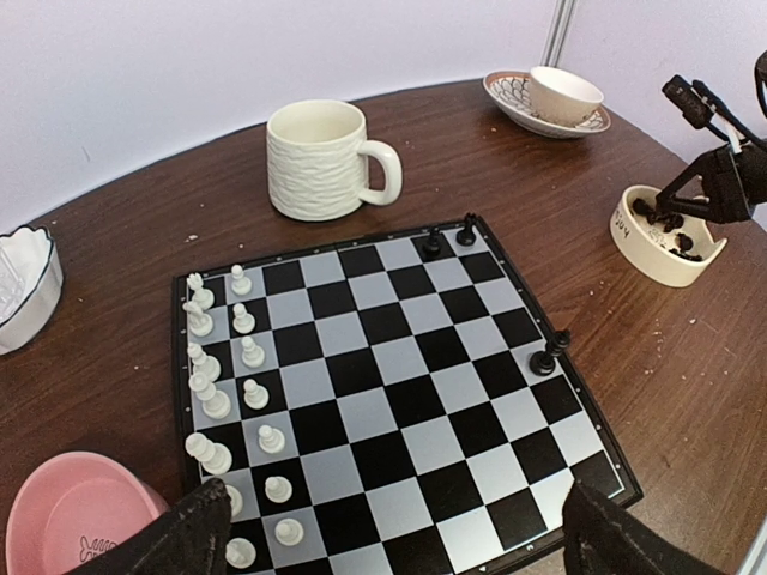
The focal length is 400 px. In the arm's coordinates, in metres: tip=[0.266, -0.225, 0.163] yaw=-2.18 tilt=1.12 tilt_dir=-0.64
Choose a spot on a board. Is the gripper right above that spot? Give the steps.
Board: at (396, 361)
Spot straight below the gripper: (381, 547)
Error right in the image: about 0.007 m
Error up in the image: about 0.123 m
Image right, in the arm's axes = (cos(yaw), sin(yaw)) = (cos(-2.18), sin(-2.18)) = (-0.572, -0.820)
Image up, in the arm's axes = (-sin(yaw), cos(yaw)) = (0.820, -0.572)
Move = error right * image right + error up * image up = 0.007 * (-0.572, -0.820) + 0.123 * (0.820, -0.572) = (0.097, -0.076) m
Target = tip + move = (0.266, -0.225) + (0.097, -0.076) = (0.363, -0.301) m
Length of the move = sqrt(0.097^2 + (-0.076)^2) = 0.123 m
Lined up (within 0.02 m)? 0.123 >= 0.02, so no
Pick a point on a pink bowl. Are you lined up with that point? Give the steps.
Pink bowl: at (72, 516)
Spot straight below the gripper: (381, 547)
Error right in the image: about -0.207 m
Error up in the image: about -0.016 m, ignoring height (the point only appears above the landing spot because of the viewpoint)
Image right, in the arm's axes = (cos(yaw), sin(yaw)) = (cos(-2.18), sin(-2.18)) = (-0.572, -0.820)
Image up, in the arm's axes = (-sin(yaw), cos(yaw)) = (0.820, -0.572)
Move = error right * image right + error up * image up = -0.207 * (-0.572, -0.820) + (-0.016) * (0.820, -0.572) = (0.105, 0.179) m
Target = tip + move = (0.266, -0.225) + (0.105, 0.179) = (0.371, -0.046) m
Length of the move = sqrt(0.105^2 + 0.179^2) = 0.208 m
Lined up (within 0.02 m)? 0.208 >= 0.02, so no
